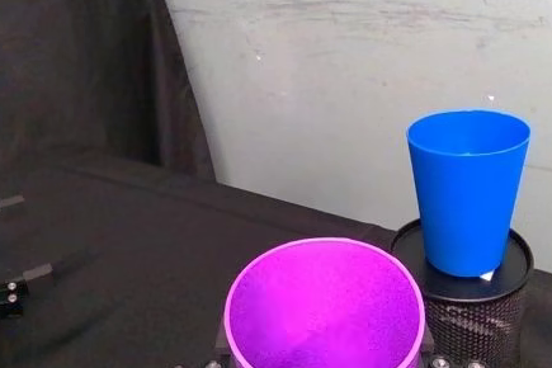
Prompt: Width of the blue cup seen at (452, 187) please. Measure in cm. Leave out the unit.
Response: 5

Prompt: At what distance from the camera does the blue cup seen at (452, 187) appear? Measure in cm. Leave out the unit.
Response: 25

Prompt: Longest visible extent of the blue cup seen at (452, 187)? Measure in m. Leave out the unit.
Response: 0.10

